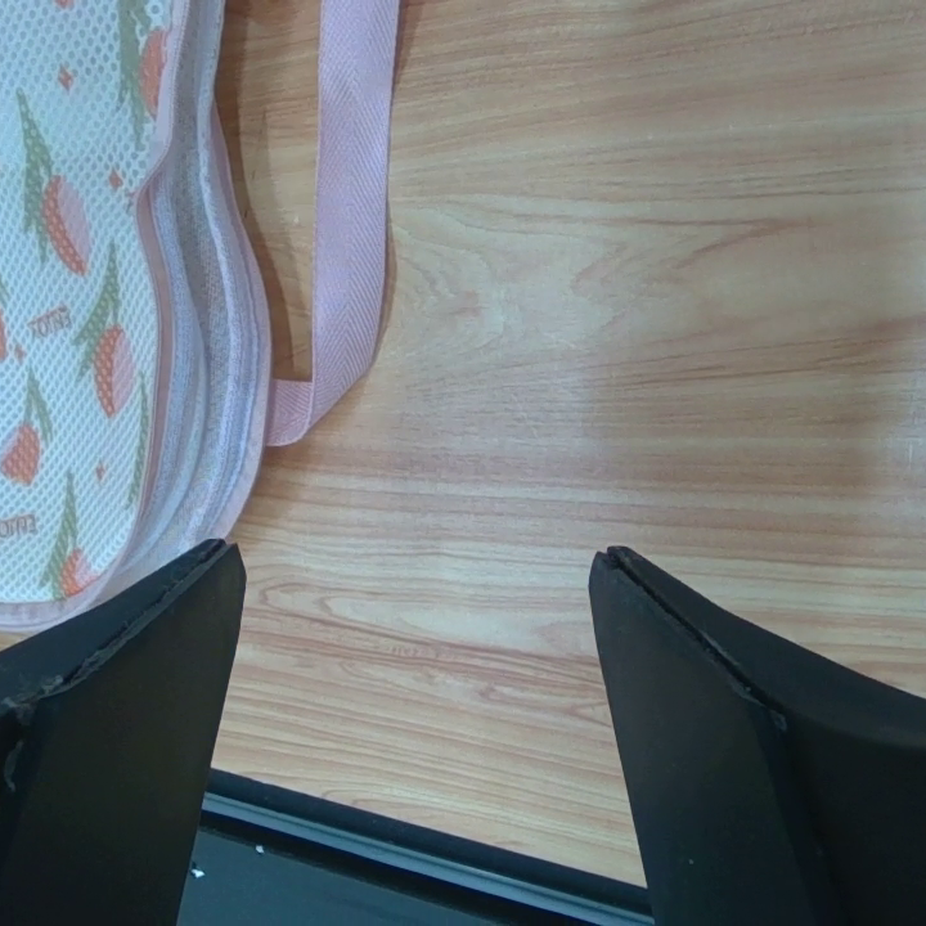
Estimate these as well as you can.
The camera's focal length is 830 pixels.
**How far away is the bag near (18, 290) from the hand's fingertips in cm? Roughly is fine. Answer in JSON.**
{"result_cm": 19}

